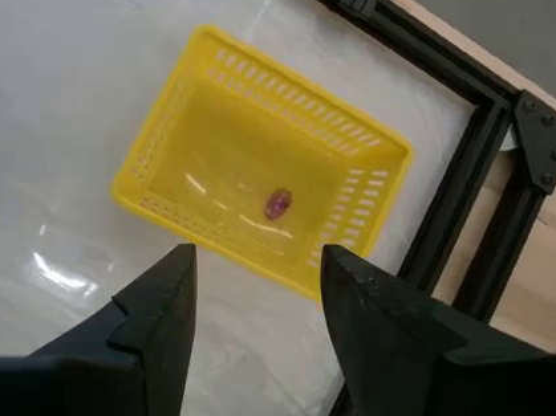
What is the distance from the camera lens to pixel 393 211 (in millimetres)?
342

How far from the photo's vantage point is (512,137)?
35.3cm

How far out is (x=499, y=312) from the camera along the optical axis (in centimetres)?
36.7

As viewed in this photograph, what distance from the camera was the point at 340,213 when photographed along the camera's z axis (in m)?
0.308

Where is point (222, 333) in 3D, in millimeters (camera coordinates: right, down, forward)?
(-40, 88, 303)

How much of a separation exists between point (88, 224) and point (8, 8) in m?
0.148

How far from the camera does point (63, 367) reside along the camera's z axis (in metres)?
0.034

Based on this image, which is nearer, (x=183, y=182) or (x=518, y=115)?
(x=183, y=182)

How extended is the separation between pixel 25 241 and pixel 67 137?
0.073 metres

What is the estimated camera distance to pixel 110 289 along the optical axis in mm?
279

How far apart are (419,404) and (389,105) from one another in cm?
29.9

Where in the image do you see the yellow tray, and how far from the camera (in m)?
(258, 192), 0.304 m

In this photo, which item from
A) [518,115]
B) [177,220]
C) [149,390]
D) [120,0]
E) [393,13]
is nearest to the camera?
[149,390]

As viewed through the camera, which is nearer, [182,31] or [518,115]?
[182,31]

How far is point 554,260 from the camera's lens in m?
0.391

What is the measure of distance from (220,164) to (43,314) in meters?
0.153

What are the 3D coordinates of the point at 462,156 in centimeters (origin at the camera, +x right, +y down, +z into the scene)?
(14.0, -3.9, 34.7)

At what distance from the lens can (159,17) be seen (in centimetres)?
28.4
